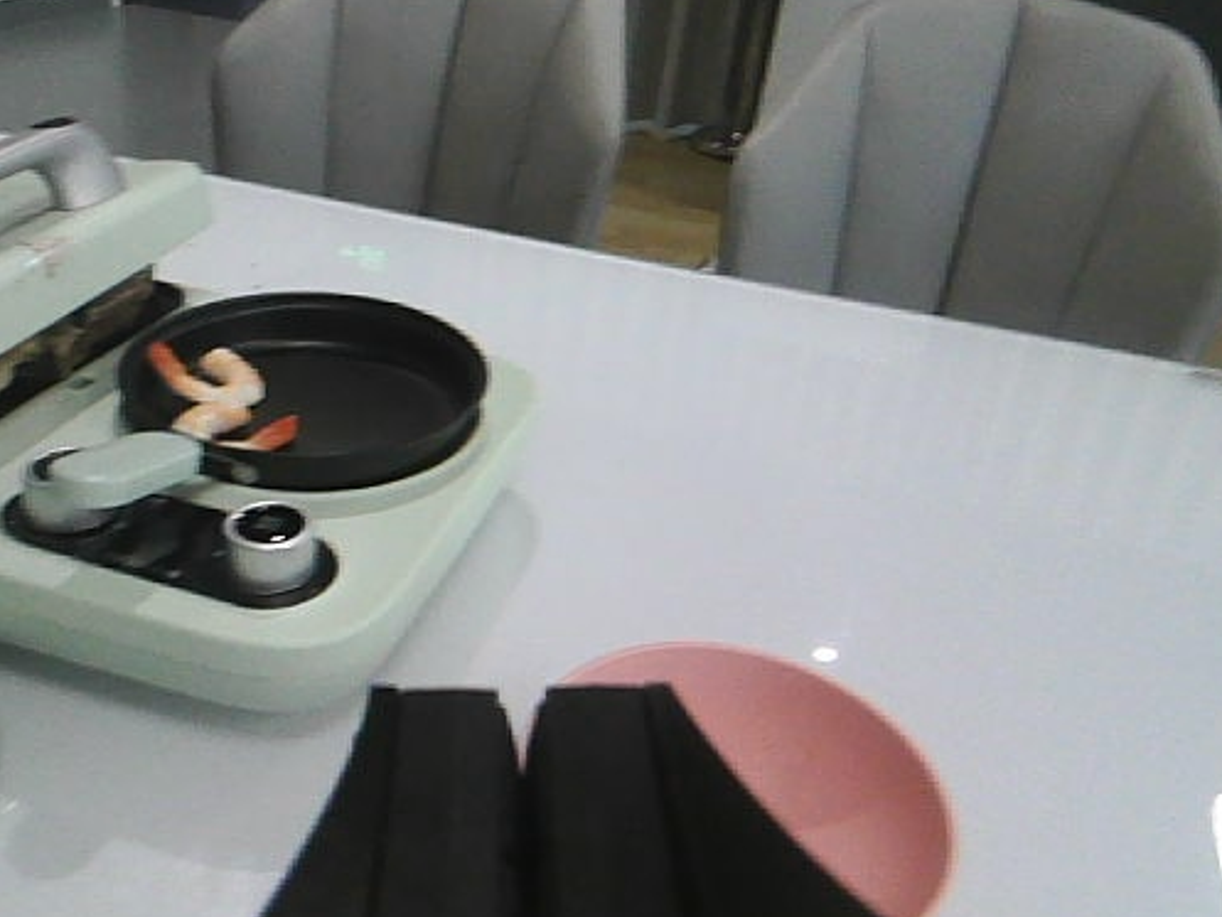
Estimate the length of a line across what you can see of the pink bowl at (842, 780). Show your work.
Physical size ~ 11.8 cm
Edges: (649, 644), (948, 865)
Size in the image = sqrt((948 - 649)**2 + (865 - 644)**2) = 372 px
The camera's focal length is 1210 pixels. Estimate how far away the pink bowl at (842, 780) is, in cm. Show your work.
Distance = focal length * physical size / size in the image = 1210 * 11.8 / 372 = 38.4 cm
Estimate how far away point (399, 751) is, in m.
0.098
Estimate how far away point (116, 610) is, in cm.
41.7
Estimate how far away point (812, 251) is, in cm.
125.6
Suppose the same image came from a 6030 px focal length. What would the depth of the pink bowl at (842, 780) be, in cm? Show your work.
Distance = focal length * physical size / size in the image = 6030 * 11.8 / 372 = 191.3 cm
